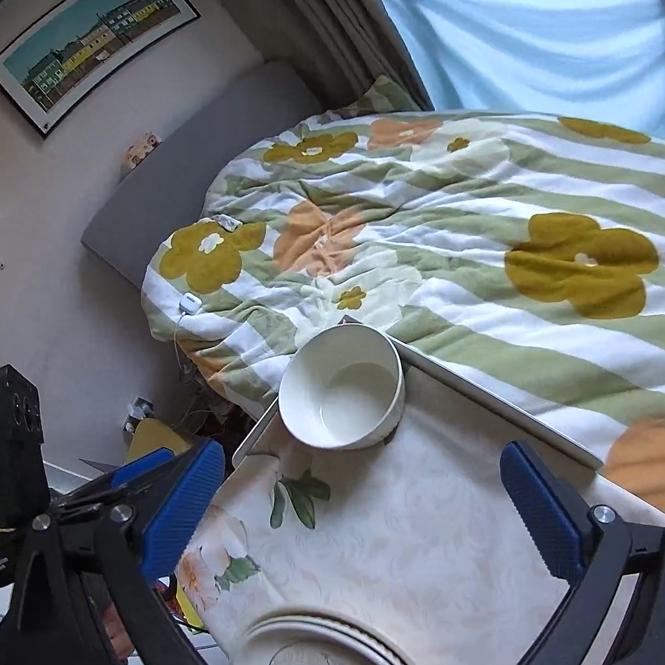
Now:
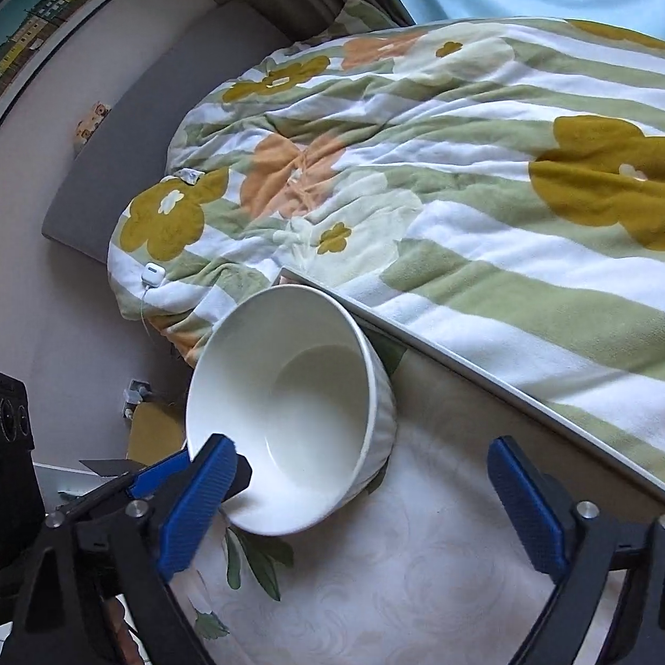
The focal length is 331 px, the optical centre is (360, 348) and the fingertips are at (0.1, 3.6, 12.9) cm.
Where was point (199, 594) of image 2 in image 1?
[236, 540]
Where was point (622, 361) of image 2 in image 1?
[558, 396]
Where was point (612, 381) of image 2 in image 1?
[550, 410]
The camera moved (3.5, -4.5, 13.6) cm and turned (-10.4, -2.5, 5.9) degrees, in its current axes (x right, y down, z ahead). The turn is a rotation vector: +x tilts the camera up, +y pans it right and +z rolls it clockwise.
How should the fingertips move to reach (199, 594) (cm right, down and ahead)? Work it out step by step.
Same point in image 1: (236, 540)
Lens distortion: too large to triangulate
Depth ≈ 18.9 cm
Right of the camera ≈ -13.1 cm
Down from the camera ≈ 20.1 cm
From the fingertips = (right, down, depth) − fingertips = (-13.1, 20.1, 18.9) − (0.1, 3.6, 12.9) = (-13.2, 16.5, 6.0) cm
Is that point where the fingertips would close? no
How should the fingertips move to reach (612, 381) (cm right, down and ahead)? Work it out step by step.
Same point in image 1: (550, 410)
Lens distortion: large, but it mostly cancels out here
Without the rotation = (550, 410) rotated by (10.4, 2.5, -5.9) degrees = (570, 329)
Shift in y = 329 − 381 = -52 px
Pixels from centre = 329 − 348 = -19 px
Depth = (focal length × move down − pixels from centre × move ahead) ÷ shift = (331 × (-4.5) − (-19) × 13.6) ÷ (-52) = (-1489.5 − (-258.4)) ÷ (-52) = -1231.1 ÷ (-52) = 23.7 cm
Right of the camera ≈ 23.2 cm
Down from the camera ≈ 3.0 cm
From the fingertips = (right, down, depth) − fingertips = (23.2, 3.0, 23.7) − (0.1, 3.6, 12.9) = (23.1, -0.6, 10.8) cm
Is that point where the fingertips would close? no
